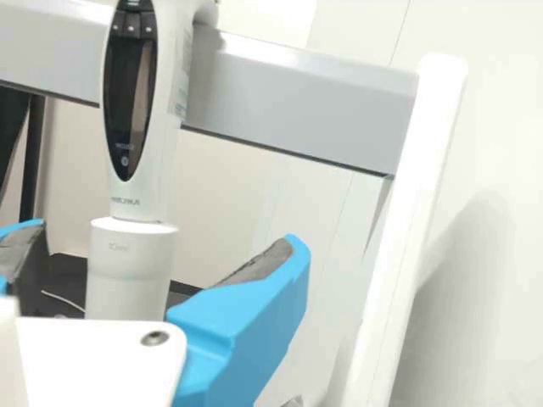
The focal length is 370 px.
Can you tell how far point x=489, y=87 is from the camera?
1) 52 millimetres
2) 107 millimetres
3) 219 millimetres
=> 3
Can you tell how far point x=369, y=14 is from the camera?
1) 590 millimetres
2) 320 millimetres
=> 2
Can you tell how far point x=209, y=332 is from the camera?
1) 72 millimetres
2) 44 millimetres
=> 1
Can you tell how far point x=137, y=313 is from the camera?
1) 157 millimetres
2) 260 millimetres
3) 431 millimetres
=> 1
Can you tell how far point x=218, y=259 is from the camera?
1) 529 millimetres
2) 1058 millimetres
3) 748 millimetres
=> 2
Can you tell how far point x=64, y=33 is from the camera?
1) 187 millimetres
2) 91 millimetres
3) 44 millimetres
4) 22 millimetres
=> 1
